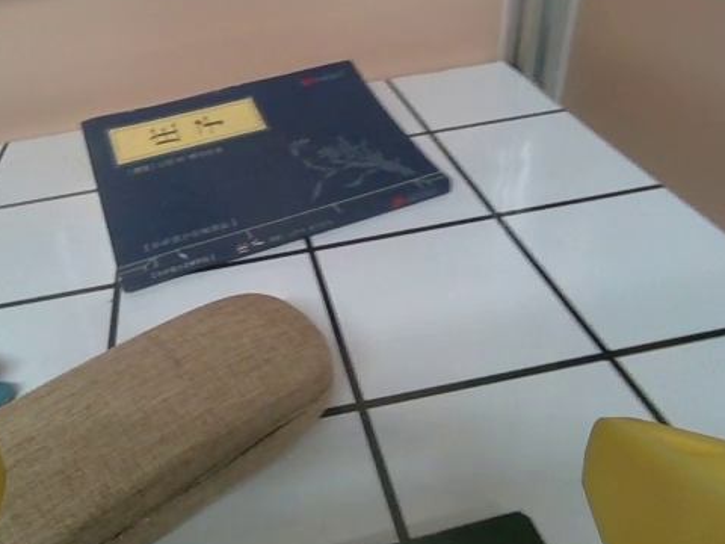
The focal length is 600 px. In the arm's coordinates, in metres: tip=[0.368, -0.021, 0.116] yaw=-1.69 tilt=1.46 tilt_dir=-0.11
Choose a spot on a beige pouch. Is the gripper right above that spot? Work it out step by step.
Beige pouch: pixel (130, 440)
Going straight down, the gripper lands: below the picture
Gap right in the picture ~ -0.056 m
Gap up in the picture ~ 0.058 m
Picture right, in the arm's axes = (cos(yaw), sin(yaw)) = (cos(-1.69), sin(-1.69)) = (-0.119, -0.993)
Picture up, in the arm's axes = (-sin(yaw), cos(yaw)) = (0.993, -0.119)
Move = gap right * picture right + gap up * picture up = -0.056 * (-0.119, -0.993) + 0.058 * (0.993, -0.119) = (0.064, 0.049) m
New position = tip + move = (0.368, -0.021) + (0.064, 0.049) = (0.432, 0.028) m
Length of the move = sqrt(0.064**2 + 0.049**2) = 0.081 m
Lined up (within 0.02 m)? 0.081 >= 0.02, so no
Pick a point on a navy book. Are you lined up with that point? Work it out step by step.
Navy book: pixel (221, 176)
Going straight down, the gripper lands: below the picture
Gap right in the picture ~ -0.045 m
Gap up in the picture ~ 0.244 m
Picture right, in the arm's axes = (cos(yaw), sin(yaw)) = (cos(-1.69), sin(-1.69)) = (-0.119, -0.993)
Picture up, in the arm's axes = (-sin(yaw), cos(yaw)) = (0.993, -0.119)
Move = gap right * picture right + gap up * picture up = -0.045 * (-0.119, -0.993) + 0.244 * (0.993, -0.119) = (0.248, 0.016) m
New position = tip + move = (0.368, -0.021) + (0.248, 0.016) = (0.616, -0.005) m
Length of the move = sqrt(0.248**2 + 0.016**2) = 0.249 m
Lined up (within 0.02 m)? 0.249 >= 0.02, so no
